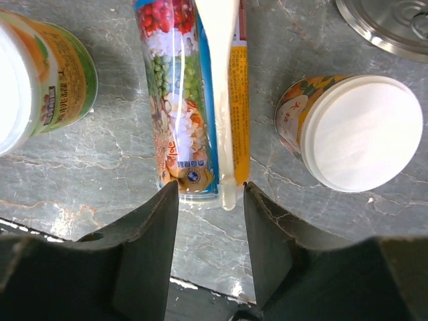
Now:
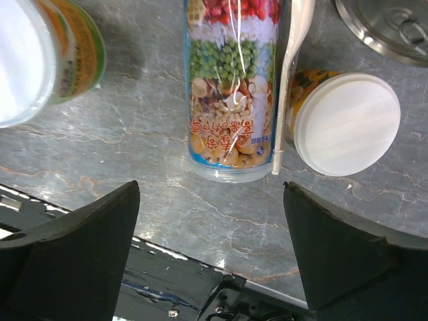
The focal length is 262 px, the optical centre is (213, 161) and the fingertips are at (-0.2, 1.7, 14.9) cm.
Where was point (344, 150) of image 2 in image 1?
[360, 162]
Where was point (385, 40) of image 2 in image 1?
[395, 38]
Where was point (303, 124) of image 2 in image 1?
[310, 136]
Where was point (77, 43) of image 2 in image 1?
[60, 68]
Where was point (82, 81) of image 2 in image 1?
[69, 106]
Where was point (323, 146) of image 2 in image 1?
[335, 159]
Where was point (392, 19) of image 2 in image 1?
[402, 14]
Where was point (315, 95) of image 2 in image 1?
[321, 104]
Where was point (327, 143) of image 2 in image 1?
[339, 156]
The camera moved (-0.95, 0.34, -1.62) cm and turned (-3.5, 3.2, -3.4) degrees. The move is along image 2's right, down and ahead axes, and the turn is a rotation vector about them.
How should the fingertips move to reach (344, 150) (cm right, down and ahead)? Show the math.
Same point in image 1: (360, 162)
Lens distortion: small
Corrected for the turn = (360, 162) rotated by (3.5, -3.2, 3.4) degrees = (342, 154)
Parallax in y = 154 − 150 = 4 px, too small to triangulate
Depth ≈ 16.5 cm
Right of the camera = (x − centre x) × depth / focal length = (344 − 213) × 16.5 / 262 = 8.2 cm
Down from the camera = (y − centre y) × depth / focal length = (150 − 161) × 16.5 / 262 = -0.7 cm
Offset = (right, down, depth) − fingertips = (8.2, -0.7, 16.5) − (-0.2, 1.7, 14.9) = (8.4, -2.4, 1.6) cm
Between the fingers? no
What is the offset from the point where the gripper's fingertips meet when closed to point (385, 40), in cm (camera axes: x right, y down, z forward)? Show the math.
Same point in image 1: (395, 38)
Lens distortion: small
Corrected for the turn = (395, 38) rotated by (3.5, -3.2, 3.4) degrees = (386, 34)
Parallax in y = 34 − 40 = -6 px, too small to triangulate
Depth ≈ 19.5 cm
Right of the camera ≈ 13.0 cm
Down from the camera ≈ -9.1 cm
Offset = (right, down, depth) − fingertips = (13.0, -9.1, 19.5) − (-0.2, 1.7, 14.9) = (13.2, -10.8, 4.6) cm
Between the fingers? no
